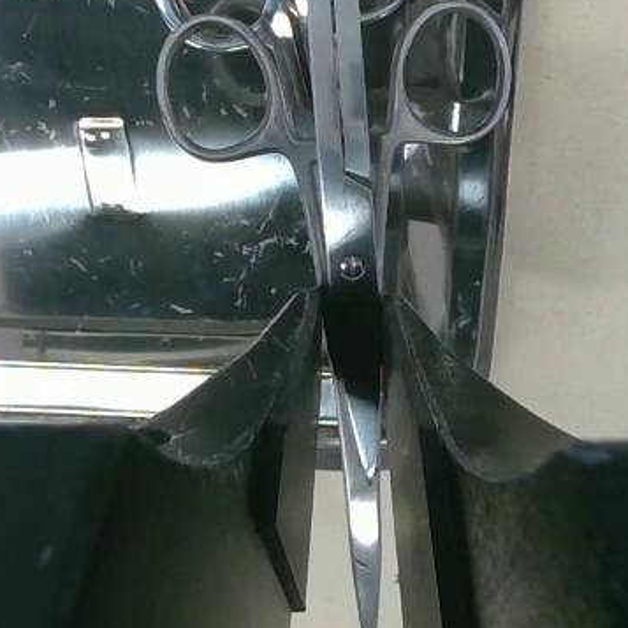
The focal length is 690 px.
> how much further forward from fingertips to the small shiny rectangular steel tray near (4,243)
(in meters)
0.026 metres
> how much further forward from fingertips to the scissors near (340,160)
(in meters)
0.015 metres
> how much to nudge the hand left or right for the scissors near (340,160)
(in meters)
0.002 metres left
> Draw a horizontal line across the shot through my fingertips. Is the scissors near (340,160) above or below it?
above
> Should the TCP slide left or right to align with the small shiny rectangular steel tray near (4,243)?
left
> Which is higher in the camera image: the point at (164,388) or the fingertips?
the fingertips
